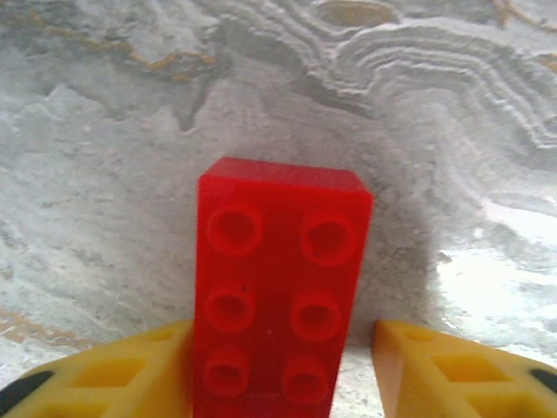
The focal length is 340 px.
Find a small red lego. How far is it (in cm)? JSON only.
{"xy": [283, 226], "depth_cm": 6.2}
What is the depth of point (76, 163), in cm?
7.9
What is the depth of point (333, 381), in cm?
7.3
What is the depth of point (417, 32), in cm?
6.8
